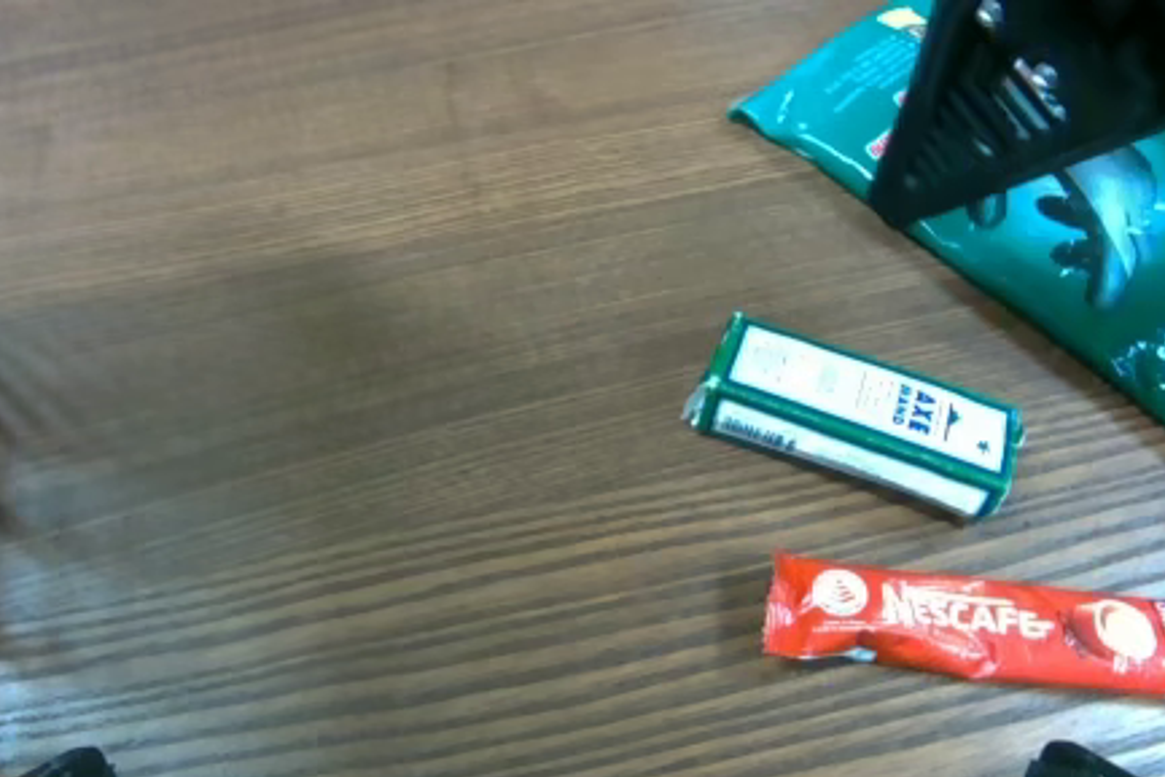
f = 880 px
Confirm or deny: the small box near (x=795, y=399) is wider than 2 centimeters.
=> Yes
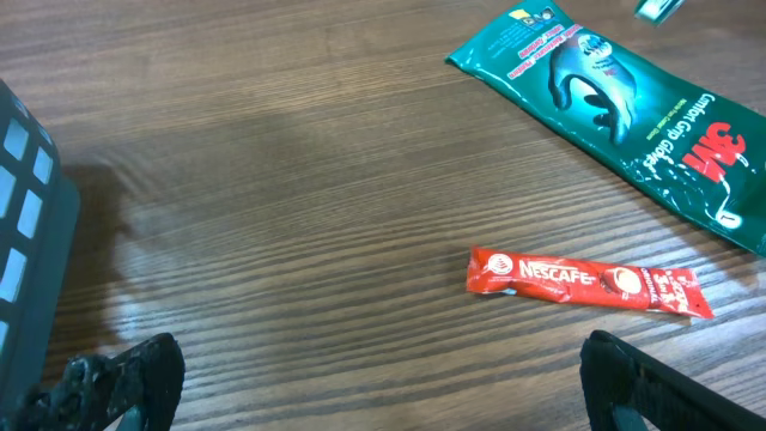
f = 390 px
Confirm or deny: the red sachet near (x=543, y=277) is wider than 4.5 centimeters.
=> No
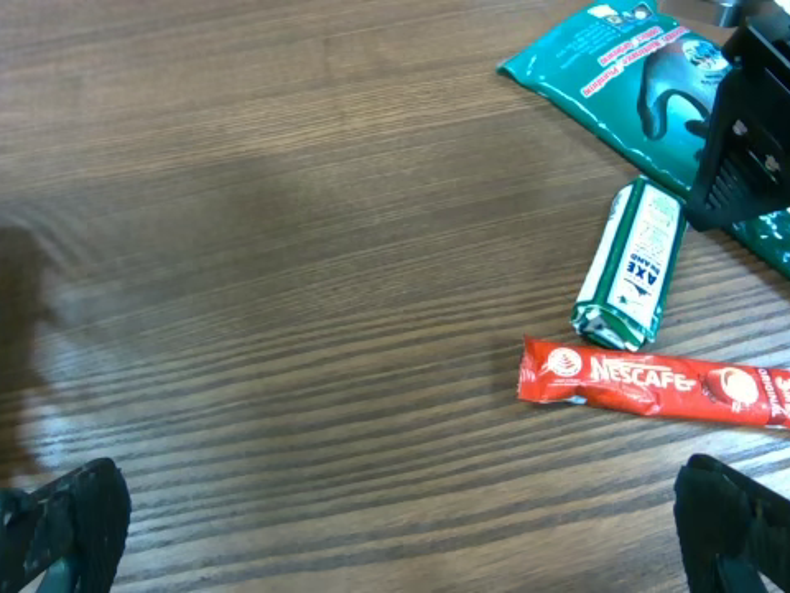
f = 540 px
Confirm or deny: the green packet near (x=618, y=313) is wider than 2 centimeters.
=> Yes
